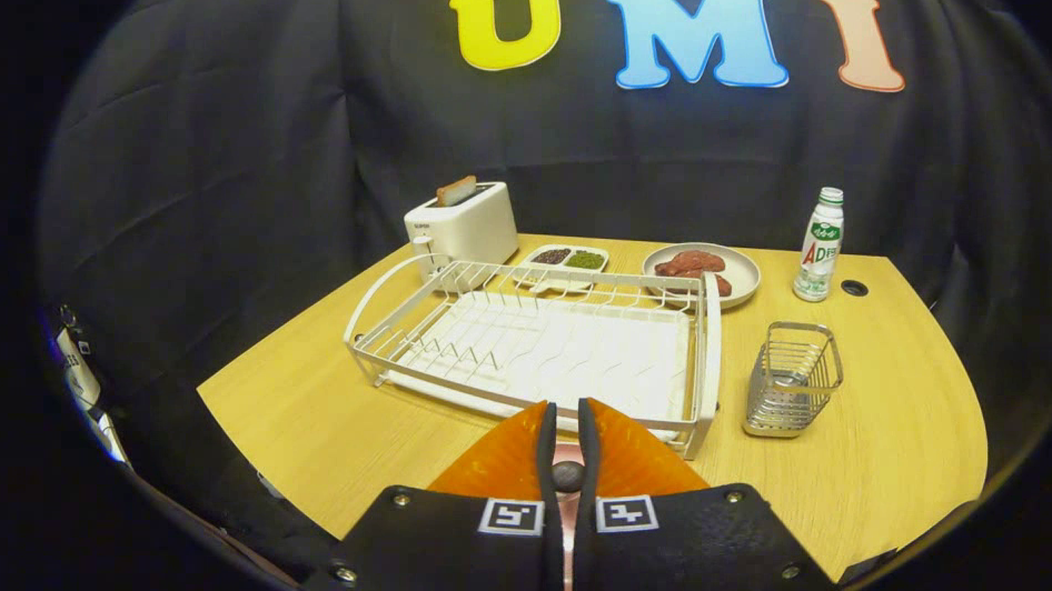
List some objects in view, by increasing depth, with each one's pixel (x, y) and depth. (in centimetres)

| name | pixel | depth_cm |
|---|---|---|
| metal wire basket | [797, 370] | 32.6 |
| white green bottle | [824, 232] | 44.2 |
| white dish rack | [498, 340] | 48.1 |
| white round plate | [744, 276] | 58.3 |
| white toaster | [480, 228] | 63.3 |
| raw red meat | [690, 260] | 63.7 |

